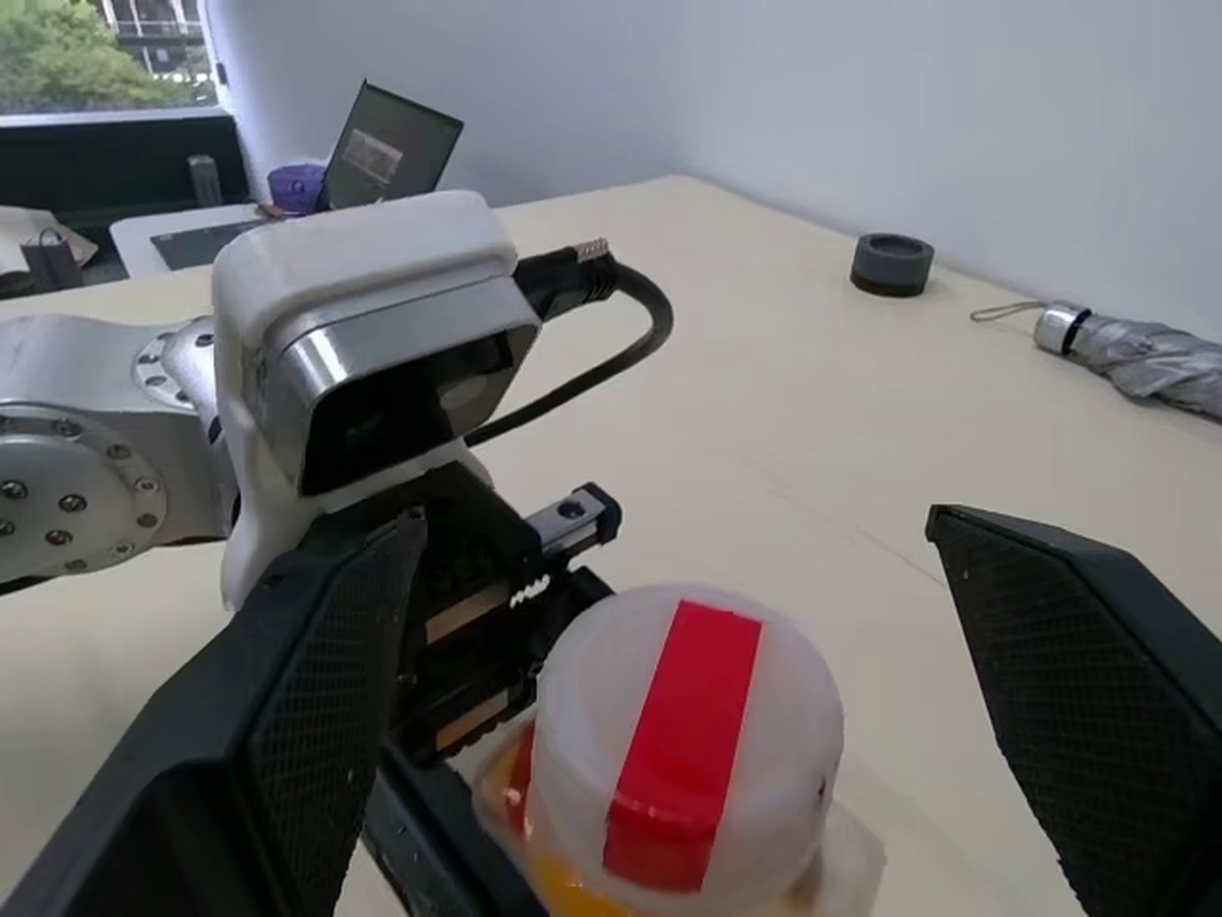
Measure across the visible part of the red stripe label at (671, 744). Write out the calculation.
True size ≈ 1.4 cm
Edge pixels: (635, 734), (732, 762)
Size in the image = √((732 − 635)² + (762 − 734)²) = 101 px
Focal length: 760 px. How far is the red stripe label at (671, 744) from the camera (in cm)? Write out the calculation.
Depth = focal length × true size / size in the image = 760 × 1.4 / 101 = 10.5 cm
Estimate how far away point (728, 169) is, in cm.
87.7
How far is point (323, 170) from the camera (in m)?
1.297
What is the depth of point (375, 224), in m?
0.123
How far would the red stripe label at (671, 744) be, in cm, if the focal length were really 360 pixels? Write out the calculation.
Depth = focal length × true size / size in the image = 360 × 1.4 / 101 = 5.0 cm
